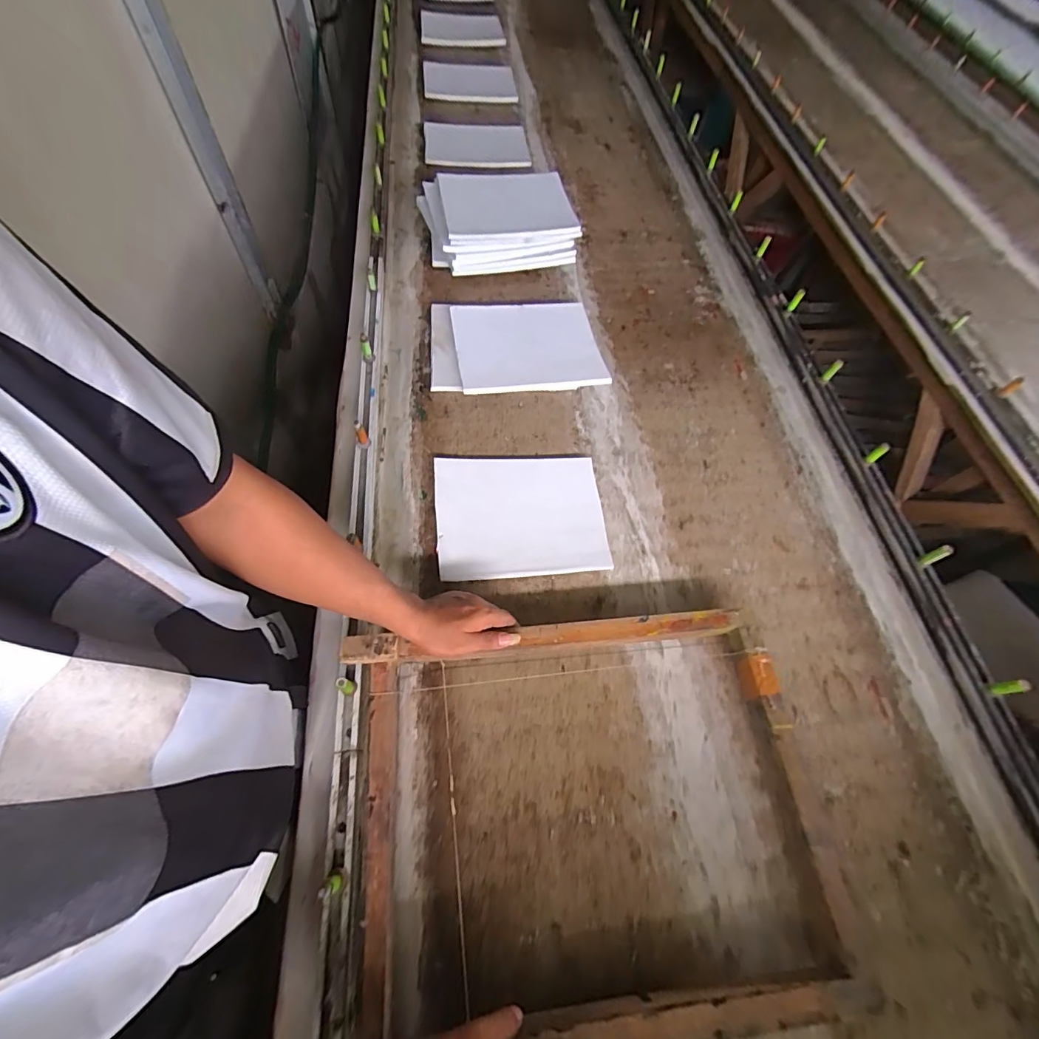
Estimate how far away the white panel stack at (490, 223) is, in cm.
100.6
